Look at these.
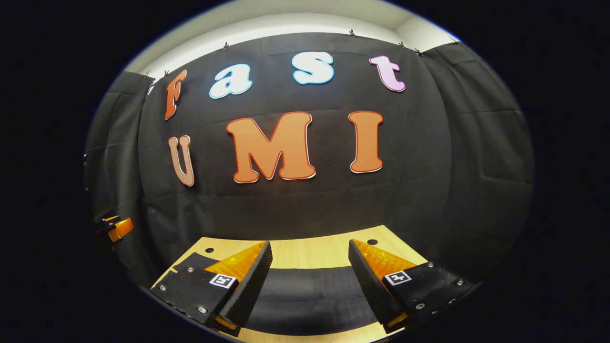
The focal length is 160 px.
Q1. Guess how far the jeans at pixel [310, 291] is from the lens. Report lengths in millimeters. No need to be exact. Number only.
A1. 372

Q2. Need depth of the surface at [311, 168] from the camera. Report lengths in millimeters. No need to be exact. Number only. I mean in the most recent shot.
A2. 651

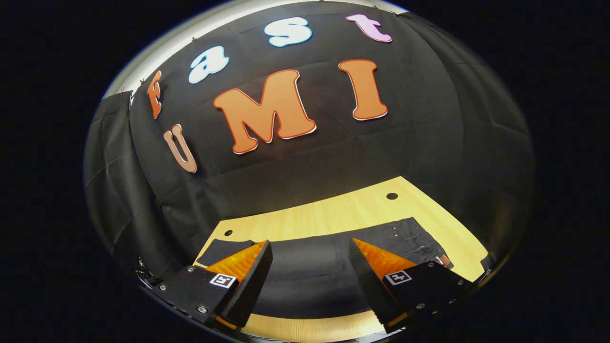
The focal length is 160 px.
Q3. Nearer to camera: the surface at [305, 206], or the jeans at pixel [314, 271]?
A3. jeans at pixel [314, 271]

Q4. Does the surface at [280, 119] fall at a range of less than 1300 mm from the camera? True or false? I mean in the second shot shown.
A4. True.

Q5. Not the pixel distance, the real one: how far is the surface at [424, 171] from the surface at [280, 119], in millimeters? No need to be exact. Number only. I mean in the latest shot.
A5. 828

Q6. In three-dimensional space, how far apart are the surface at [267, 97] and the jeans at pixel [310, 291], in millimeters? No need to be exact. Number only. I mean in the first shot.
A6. 886

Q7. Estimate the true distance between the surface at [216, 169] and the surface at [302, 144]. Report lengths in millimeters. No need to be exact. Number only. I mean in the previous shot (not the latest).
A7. 438

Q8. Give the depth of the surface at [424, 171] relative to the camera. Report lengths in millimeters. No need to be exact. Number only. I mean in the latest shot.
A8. 687

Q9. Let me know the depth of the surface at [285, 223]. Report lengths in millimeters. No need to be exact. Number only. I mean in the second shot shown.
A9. 694

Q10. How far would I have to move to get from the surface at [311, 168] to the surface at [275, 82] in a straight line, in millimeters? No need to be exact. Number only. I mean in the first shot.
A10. 491

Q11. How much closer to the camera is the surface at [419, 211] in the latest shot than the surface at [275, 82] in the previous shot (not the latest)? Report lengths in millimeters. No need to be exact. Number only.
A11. 103

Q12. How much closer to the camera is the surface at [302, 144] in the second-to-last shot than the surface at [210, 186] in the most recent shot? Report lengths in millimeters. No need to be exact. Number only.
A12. 118

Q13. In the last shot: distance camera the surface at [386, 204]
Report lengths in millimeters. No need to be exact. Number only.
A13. 603

